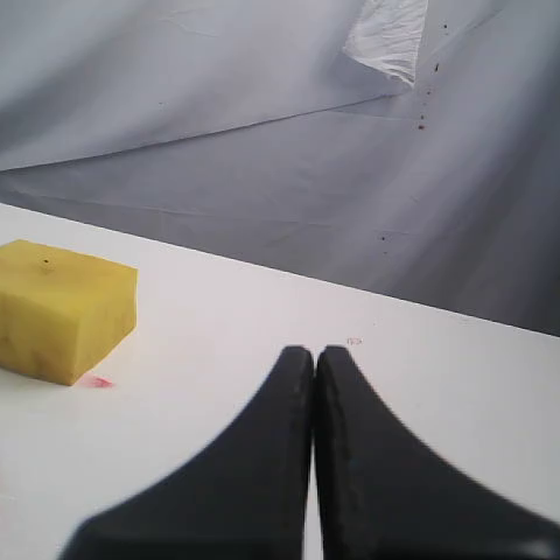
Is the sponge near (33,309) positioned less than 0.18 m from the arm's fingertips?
No
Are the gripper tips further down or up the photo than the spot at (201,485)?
Up
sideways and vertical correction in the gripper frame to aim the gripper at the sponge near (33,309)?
0.180 m left, then 0.094 m down
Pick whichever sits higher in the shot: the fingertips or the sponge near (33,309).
The sponge near (33,309)
